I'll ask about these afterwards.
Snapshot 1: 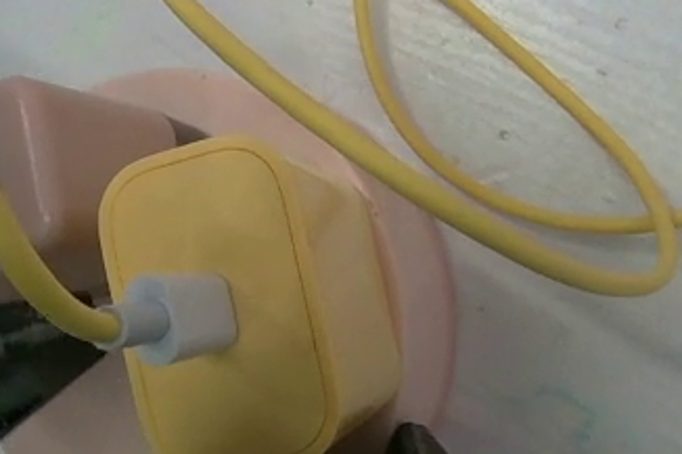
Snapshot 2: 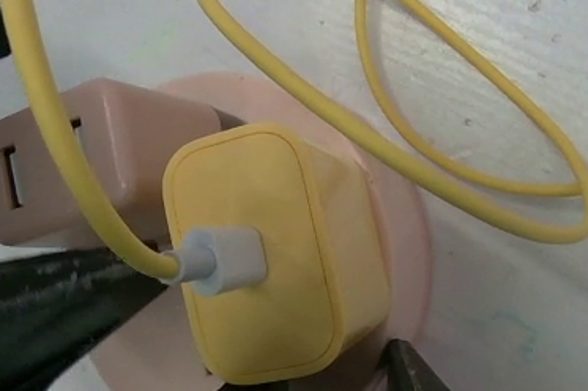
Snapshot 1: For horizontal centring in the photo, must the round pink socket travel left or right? right
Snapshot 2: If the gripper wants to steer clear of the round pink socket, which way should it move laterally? right
